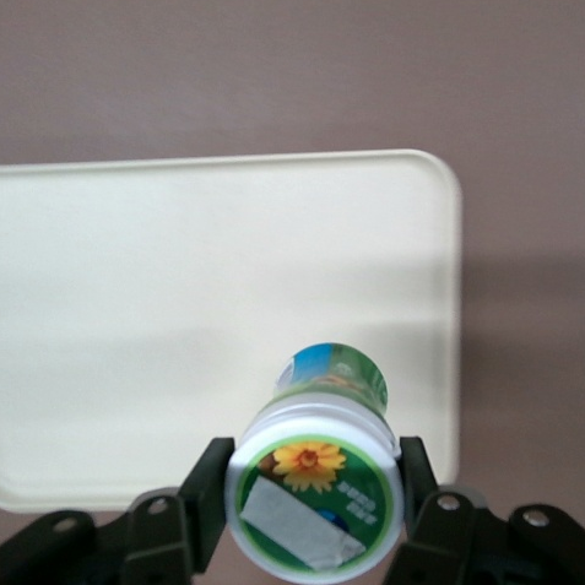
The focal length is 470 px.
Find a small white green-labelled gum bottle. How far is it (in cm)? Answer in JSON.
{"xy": [313, 486], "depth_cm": 13.6}
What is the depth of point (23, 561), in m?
0.087
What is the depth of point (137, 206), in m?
0.335
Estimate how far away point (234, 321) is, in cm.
35.2
